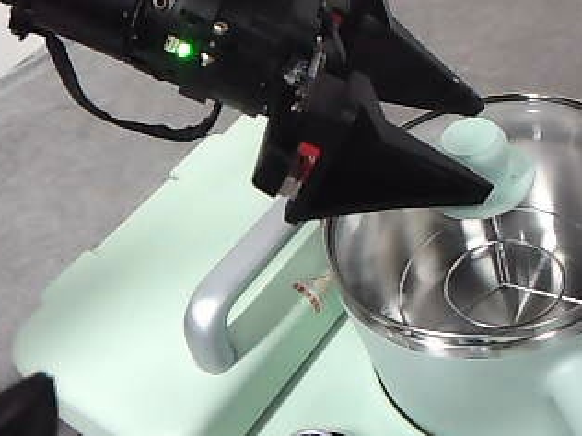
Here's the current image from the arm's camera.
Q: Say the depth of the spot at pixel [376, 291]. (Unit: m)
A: About 0.399 metres.
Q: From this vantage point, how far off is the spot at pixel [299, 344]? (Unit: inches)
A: Depth: 18.0 inches.
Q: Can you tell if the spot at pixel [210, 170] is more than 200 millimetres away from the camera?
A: yes
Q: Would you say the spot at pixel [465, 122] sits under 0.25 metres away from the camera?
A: no
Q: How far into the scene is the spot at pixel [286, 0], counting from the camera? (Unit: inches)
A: Roughly 12.3 inches from the viewpoint.
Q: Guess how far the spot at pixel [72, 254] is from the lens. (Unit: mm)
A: I'd estimate 689 millimetres.
